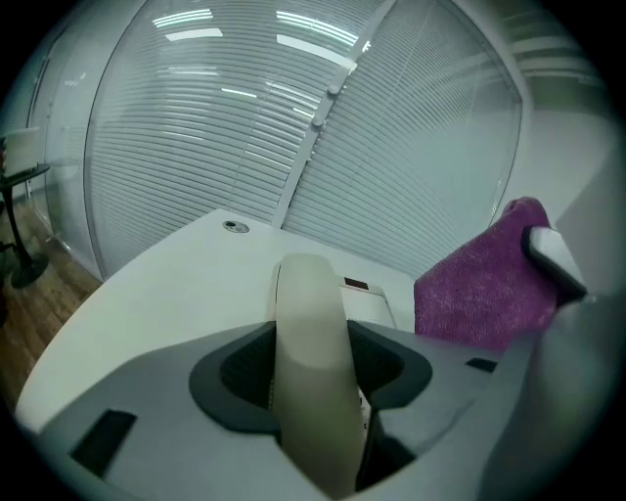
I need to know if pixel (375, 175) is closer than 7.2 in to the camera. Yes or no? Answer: no
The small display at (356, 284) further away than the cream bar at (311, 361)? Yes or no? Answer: yes
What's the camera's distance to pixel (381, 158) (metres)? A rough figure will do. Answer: 0.41
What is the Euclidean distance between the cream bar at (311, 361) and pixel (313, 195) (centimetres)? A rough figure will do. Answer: 44
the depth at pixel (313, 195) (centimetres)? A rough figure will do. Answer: 45
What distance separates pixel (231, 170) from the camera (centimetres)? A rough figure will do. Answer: 37
